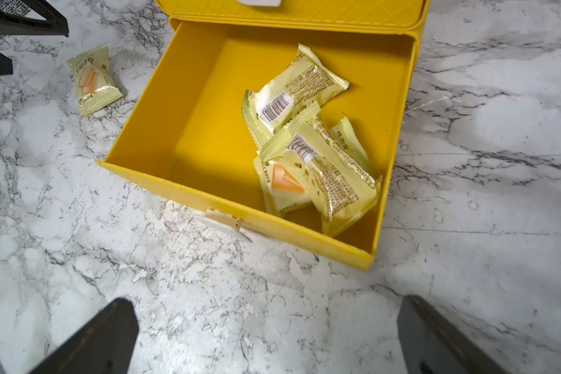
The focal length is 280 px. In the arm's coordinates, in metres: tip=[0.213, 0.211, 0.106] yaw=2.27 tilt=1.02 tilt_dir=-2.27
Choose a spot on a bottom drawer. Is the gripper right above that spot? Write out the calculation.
Bottom drawer: at (183, 150)
Going straight down, the gripper lands at: (308, 324)
Error right in the picture ≈ -0.106 m
Error up in the picture ≈ 0.134 m
Picture right, in the arm's axes = (cos(yaw), sin(yaw)) = (cos(2.27), sin(2.27)) = (-0.644, 0.765)
Picture up, in the arm's axes = (-sin(yaw), cos(yaw)) = (-0.765, -0.644)
Move = error right × picture right + error up × picture up = -0.106 × (-0.644, 0.765) + 0.134 × (-0.765, -0.644) = (-0.034, -0.167) m
Goal = tip + move = (0.213, 0.211) + (-0.034, -0.167) = (0.179, 0.044) m
Length of the move = √((-0.034)² + (-0.167)²) = 0.170 m
Lined up (within 0.02 m)? 0.170 ≥ 0.02, so no
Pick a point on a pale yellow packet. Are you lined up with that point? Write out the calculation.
Pale yellow packet: at (98, 91)
Going straight down, the gripper lands at: (308, 324)
Error right in the picture ≈ -0.222 m
Error up in the picture ≈ 0.218 m
Picture right, in the arm's axes = (cos(yaw), sin(yaw)) = (cos(2.27), sin(2.27)) = (-0.644, 0.765)
Picture up, in the arm's axes = (-sin(yaw), cos(yaw)) = (-0.765, -0.644)
Move = error right × picture right + error up × picture up = -0.222 × (-0.644, 0.765) + 0.218 × (-0.765, -0.644) = (-0.024, -0.310) m
Goal = tip + move = (0.213, 0.211) + (-0.024, -0.310) = (0.189, -0.099) m
Length of the move = √((-0.024)² + (-0.310)²) = 0.311 m
Lined up (within 0.02 m)? 0.311 ≥ 0.02, so no
